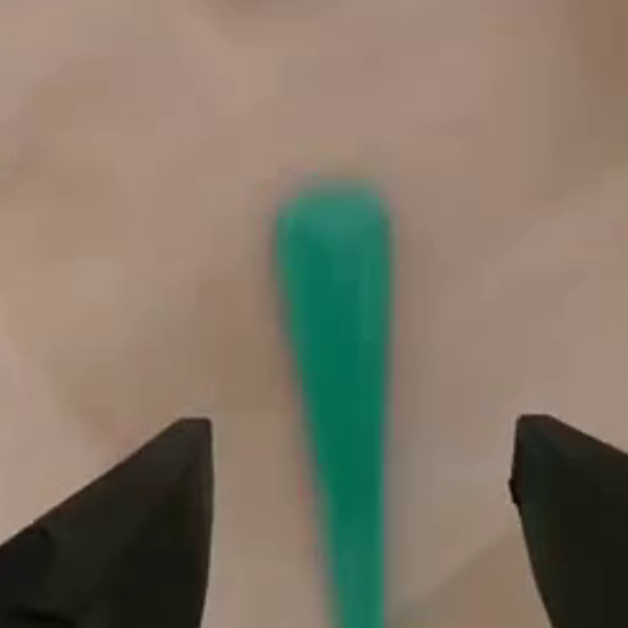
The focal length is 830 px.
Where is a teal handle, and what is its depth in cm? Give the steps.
Position in the image: (336, 219)
Endpoints: (333, 184), (333, 606)
Apparent span = 606 − 184 = 422 px
Real span ≈ 7.8 cm
Depth = focal length × real span ÷ apparent span = 830 × 7.8 ÷ 422 = 15.3 cm
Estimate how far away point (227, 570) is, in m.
0.151
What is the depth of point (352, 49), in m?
0.149
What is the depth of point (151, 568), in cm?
7.7
